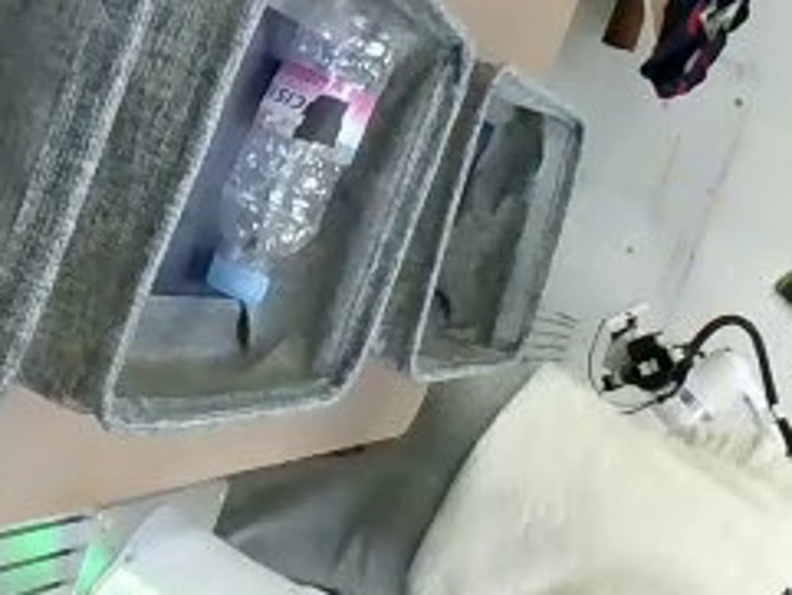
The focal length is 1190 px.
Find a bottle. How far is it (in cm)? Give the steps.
Pixel: (320, 100)
Opposite edges: (254, 124), (342, 168)
Size in pixels = sqrt((342 - 254)^2 + (168 - 124)^2) = 98 px
Real size ≈ 5.1 cm
Depth = focal length * real size / size in pixels = 1190 * 5.1 / 98 = 61.9 cm
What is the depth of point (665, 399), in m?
2.01
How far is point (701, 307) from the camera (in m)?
3.61
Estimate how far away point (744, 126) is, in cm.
357.6
